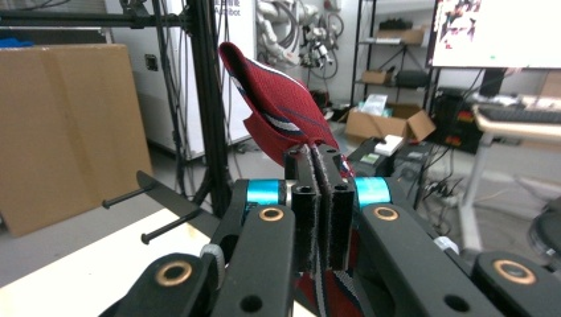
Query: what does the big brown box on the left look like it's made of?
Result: it looks like it's made of cardboard.
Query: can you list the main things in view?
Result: gripper, red striped fabric, cardboard boxes, shelf, screen, desk, keyboard, cables
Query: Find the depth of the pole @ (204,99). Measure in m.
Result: 1.19
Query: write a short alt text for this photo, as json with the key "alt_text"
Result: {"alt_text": "a black gripper pinching a striped red cloth in a cluttered workspace"}
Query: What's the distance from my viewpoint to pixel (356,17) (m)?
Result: 2.84
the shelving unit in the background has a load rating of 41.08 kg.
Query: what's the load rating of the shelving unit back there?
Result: the shelving unit's load rating is 41.08 kg.
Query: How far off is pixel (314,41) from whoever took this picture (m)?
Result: 2.79
